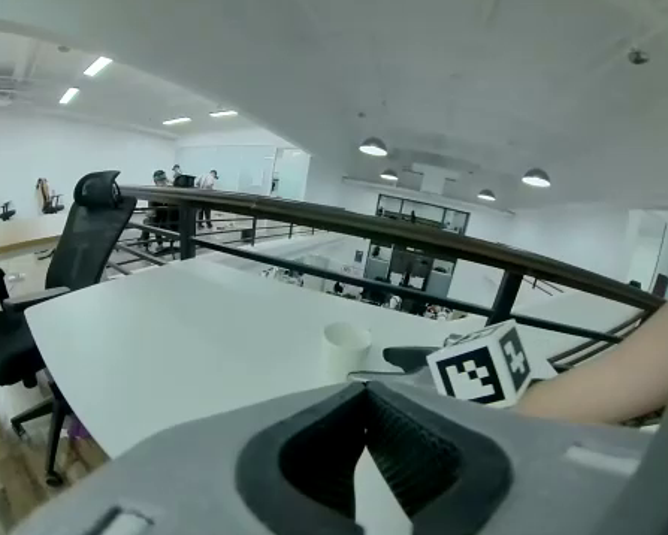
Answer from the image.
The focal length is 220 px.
### Depth estimate for the spot at pixel (374, 97), please.
The camera is 383 centimetres from the spot at pixel (374, 97).

### What depth does the camera see the black railing at pixel (338, 220) at?
I'd say 76 centimetres.

### Check whether the spot at pixel (256, 115) lies at a greater depth than the spot at pixel (332, 371).
yes

### Between the spot at pixel (374, 97) and the black railing at pixel (338, 220), how far is it?
I'd say 450 centimetres.

### How far is the spot at pixel (224, 386) from me, looking through this camera?
Somewhere near 31 centimetres.

### In this picture, how far from the camera is the spot at pixel (471, 123)?
Its depth is about 370 centimetres.

